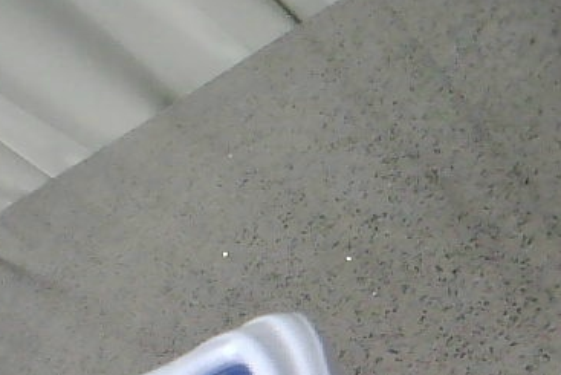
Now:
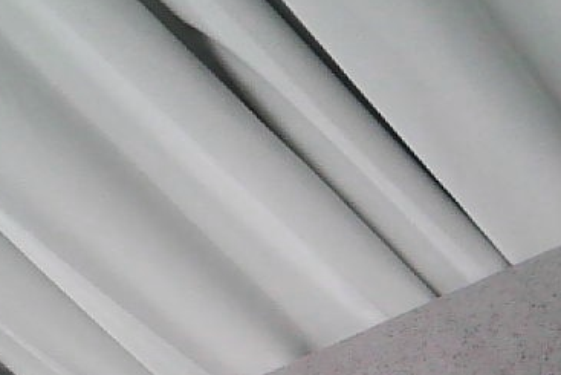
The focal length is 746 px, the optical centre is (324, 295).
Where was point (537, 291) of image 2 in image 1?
out of view
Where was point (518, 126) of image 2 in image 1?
out of view
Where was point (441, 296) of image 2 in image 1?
[302, 21]
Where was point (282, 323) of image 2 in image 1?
[140, 73]
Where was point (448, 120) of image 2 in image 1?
out of view
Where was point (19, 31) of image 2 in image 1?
out of view
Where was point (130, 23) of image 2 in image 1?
out of view
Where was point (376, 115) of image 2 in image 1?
out of view
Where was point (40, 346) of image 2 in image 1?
out of view
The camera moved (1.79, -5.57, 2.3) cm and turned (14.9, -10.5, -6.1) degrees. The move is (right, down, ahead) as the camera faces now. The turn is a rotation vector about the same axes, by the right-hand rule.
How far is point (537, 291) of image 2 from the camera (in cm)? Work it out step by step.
Match in image 1: out of view, so can't triangulate
Depth ≈ 54.7 cm
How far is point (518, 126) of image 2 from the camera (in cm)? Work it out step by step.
Match in image 1: out of view, so can't triangulate
Depth ≈ 52.1 cm
